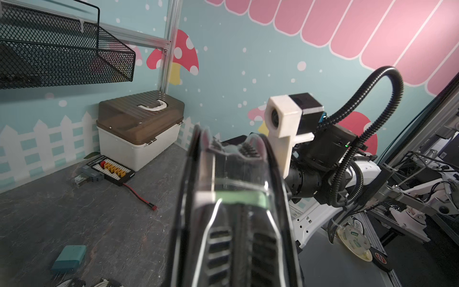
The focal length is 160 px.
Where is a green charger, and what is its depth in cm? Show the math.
Location: (67, 262)
Opposite edges: (60, 253), (79, 265)
Apparent span = √((79 - 60)² + (265 - 253)²) = 22 px
Real span ≈ 4.9 cm
Distance = focal length · real span / apparent span = 160 · 4.9 / 22 = 35.6 cm
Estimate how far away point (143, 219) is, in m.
0.50
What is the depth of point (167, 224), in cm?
51.5
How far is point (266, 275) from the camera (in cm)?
5.5
